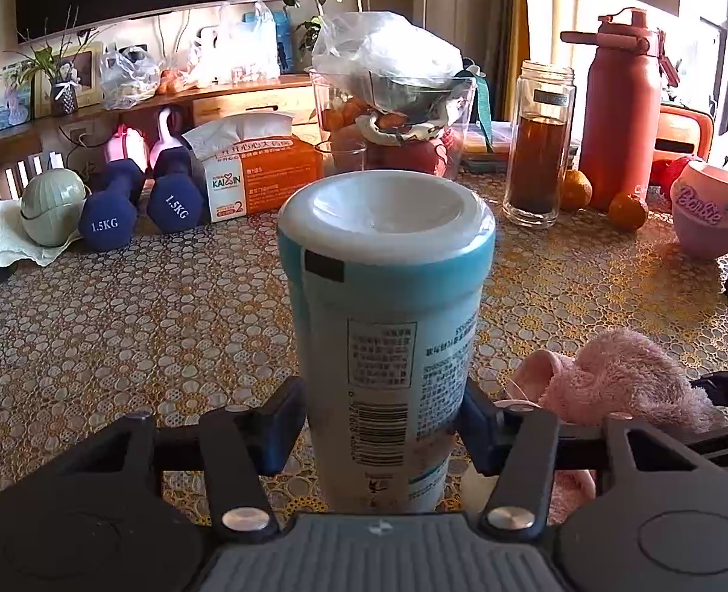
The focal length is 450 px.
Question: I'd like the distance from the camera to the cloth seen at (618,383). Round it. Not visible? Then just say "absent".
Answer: 7 inches

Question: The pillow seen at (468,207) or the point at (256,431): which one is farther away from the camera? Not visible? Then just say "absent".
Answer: absent

